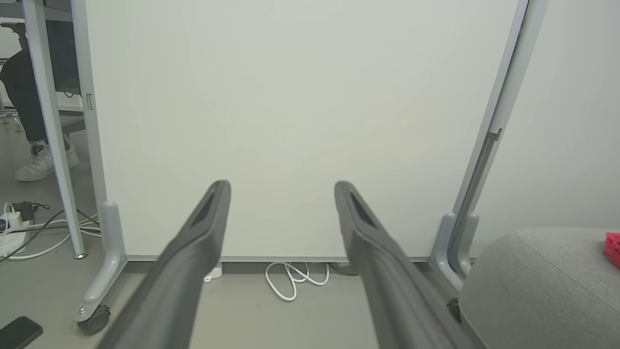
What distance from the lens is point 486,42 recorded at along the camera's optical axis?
679 mm

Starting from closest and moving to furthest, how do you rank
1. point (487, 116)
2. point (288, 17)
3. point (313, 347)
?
1. point (288, 17)
2. point (313, 347)
3. point (487, 116)

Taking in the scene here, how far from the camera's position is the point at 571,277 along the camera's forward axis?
0.46 m

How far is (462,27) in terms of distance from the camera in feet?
2.15

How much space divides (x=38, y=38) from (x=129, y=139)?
14.80 inches

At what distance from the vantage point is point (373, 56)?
0.65 meters

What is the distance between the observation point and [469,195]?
85.4 cm

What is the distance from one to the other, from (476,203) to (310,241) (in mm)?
515

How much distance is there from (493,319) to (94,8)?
1028 mm

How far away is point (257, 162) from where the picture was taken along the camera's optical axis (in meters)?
0.70

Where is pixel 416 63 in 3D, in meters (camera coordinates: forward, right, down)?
(0.672, 0.256, -0.267)

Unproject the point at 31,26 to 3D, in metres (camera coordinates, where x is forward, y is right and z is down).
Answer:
(0.611, -0.701, -0.373)

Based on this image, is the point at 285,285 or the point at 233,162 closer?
the point at 233,162

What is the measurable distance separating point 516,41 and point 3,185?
205.9cm

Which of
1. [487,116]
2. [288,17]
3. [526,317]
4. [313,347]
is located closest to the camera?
[526,317]

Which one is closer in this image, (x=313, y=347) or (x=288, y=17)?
(x=288, y=17)

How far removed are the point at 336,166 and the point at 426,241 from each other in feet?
1.32

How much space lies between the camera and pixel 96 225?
3.225ft

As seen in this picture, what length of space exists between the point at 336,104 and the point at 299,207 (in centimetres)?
29.5

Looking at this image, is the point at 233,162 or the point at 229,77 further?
the point at 233,162

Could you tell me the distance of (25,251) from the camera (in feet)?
2.60

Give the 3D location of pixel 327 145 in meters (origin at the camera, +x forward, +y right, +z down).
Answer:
(0.713, 0.044, -0.074)

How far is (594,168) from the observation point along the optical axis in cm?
87.8
